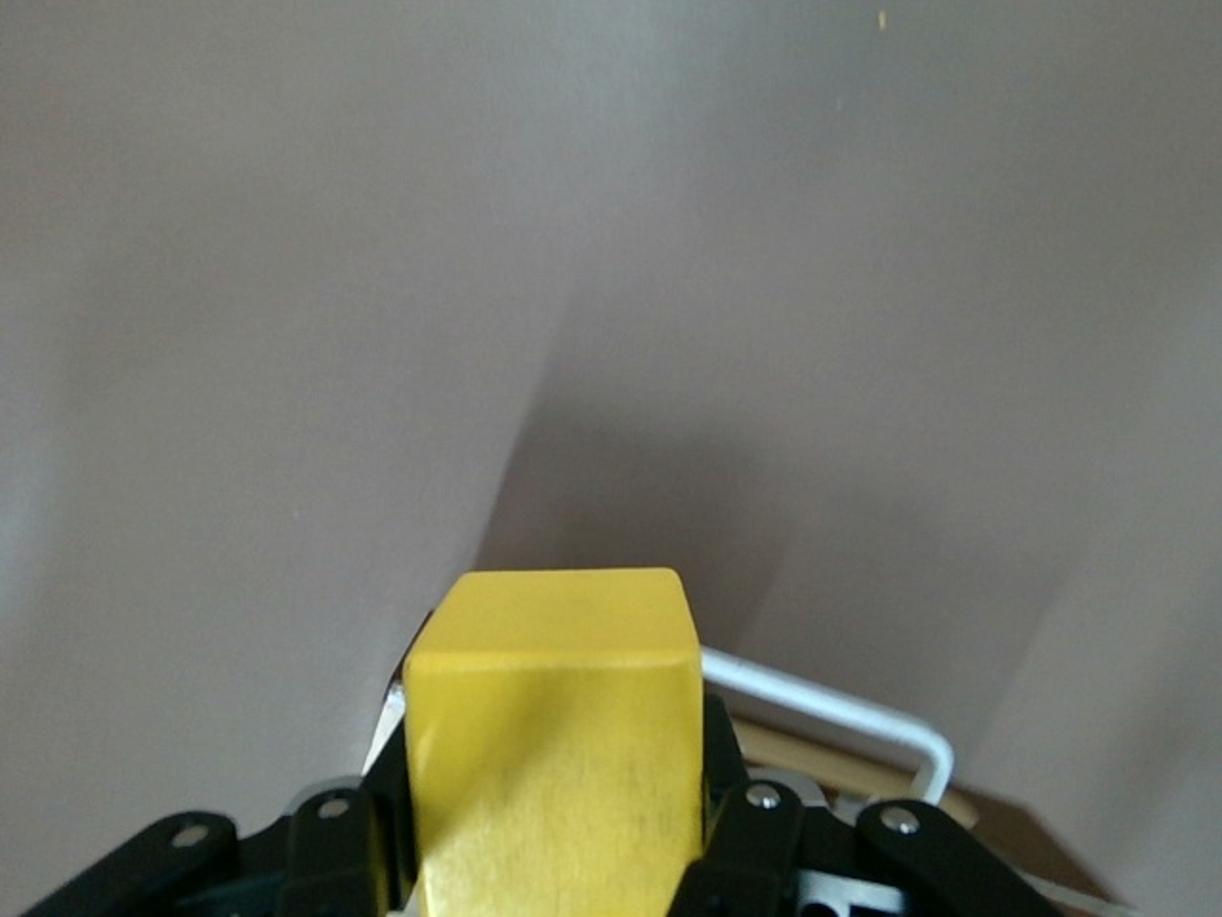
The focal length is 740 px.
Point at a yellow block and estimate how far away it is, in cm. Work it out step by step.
Position in the image: (554, 679)
Edges: (407, 743), (701, 743)
Size in pixels = 701 - 407 = 294 px
True size ≈ 4.8 cm
Depth = focal length * true size / size in pixels = 740 * 4.8 / 294 = 12.1 cm
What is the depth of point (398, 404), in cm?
42.9
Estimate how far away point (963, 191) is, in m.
0.408
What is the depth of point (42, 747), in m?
0.471
